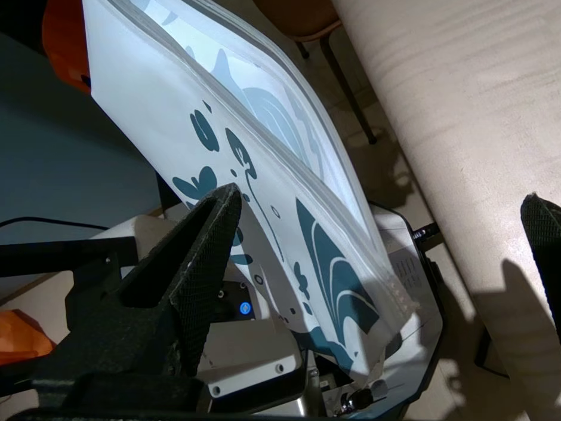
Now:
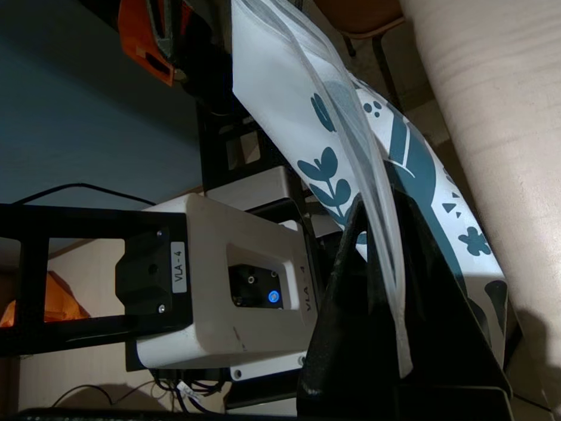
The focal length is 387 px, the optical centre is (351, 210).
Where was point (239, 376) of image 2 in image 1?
[218, 392]
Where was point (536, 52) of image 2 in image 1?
[463, 41]
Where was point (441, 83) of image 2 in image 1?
[378, 80]
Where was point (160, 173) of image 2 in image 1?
[121, 196]
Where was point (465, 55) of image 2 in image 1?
[397, 50]
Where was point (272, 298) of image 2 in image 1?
[244, 310]
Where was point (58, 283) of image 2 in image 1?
[26, 322]
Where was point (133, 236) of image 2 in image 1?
[81, 266]
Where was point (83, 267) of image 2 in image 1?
[54, 302]
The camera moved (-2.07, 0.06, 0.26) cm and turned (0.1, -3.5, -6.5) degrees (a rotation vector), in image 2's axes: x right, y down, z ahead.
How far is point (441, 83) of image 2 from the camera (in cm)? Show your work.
Same point in image 1: (378, 80)
Lens distortion: small
Corrected for the turn = (378, 80) rotated by (-0.1, 3.5, 6.5) degrees = (416, 85)
Parallax in x = 416 - 441 = -25 px
Pixels from centre = 416 - 351 = 65 px
Depth = (focal length * move right - pixels from centre * move ahead) / parallax = (387 * (-2.07) - 65 * 0.26) / (-25) = (-801.09 - 16.9) / (-25) = -817.99 / (-25) = 32.7 cm
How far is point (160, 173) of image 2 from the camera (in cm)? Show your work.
Same point in image 1: (121, 196)
Lens distortion: small
Corrected for the turn = (121, 196) rotated by (-0.1, 3.5, 6.5) degrees = (155, 173)
Parallax in x = 155 - 160 = -5 px, too small to triangulate
Depth by eye ~ 119.9 cm
